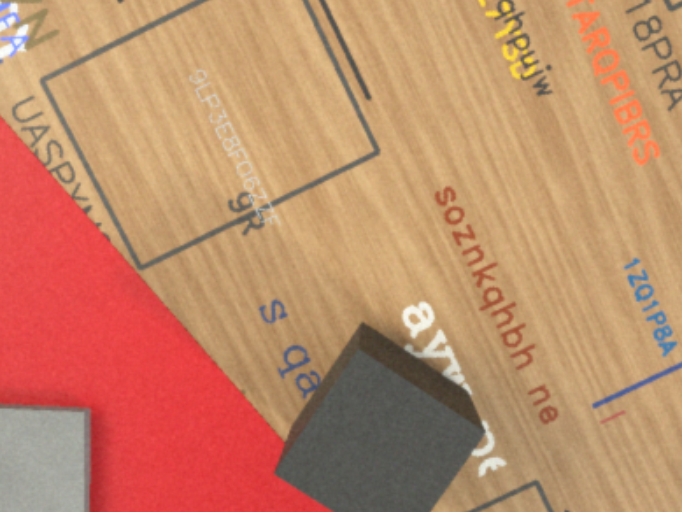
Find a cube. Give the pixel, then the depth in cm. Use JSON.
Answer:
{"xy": [381, 439], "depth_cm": 19.1}

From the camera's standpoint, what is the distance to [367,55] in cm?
22.2

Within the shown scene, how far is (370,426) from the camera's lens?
7.53 inches

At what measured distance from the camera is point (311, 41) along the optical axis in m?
0.223

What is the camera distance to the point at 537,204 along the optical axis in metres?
0.223

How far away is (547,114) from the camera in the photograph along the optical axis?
22.1 cm

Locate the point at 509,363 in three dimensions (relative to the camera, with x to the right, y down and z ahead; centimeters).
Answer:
(5.3, 3.4, 22.8)

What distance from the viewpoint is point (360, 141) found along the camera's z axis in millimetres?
225

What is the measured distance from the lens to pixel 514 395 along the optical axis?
229 mm

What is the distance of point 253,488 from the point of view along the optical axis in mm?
235

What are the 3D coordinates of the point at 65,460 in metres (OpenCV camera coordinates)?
(-0.084, 0.063, 0.232)
